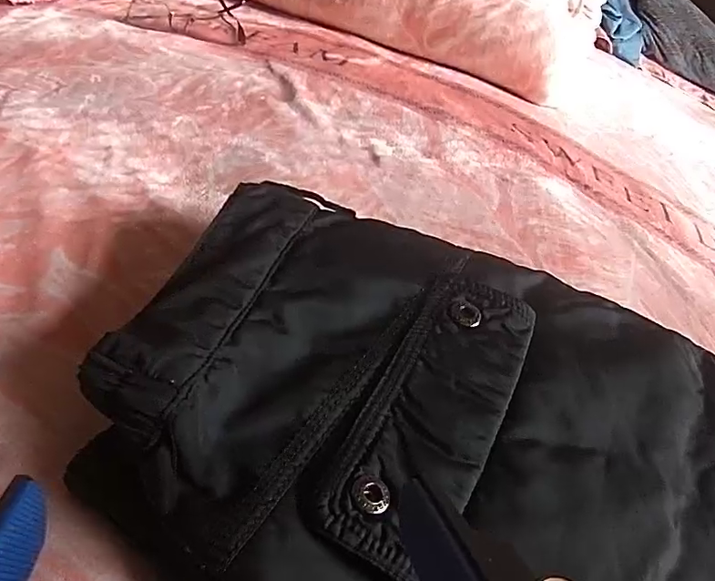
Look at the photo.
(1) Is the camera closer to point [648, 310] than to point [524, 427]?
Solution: Nope.
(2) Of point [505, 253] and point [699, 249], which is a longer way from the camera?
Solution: Point [699, 249] is the farther one.
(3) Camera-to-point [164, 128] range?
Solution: Point [164, 128] sits about 350 mm away.
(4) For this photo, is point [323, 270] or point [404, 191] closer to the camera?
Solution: Point [323, 270] is closest.
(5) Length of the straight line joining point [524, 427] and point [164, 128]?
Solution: Close to 296 mm.
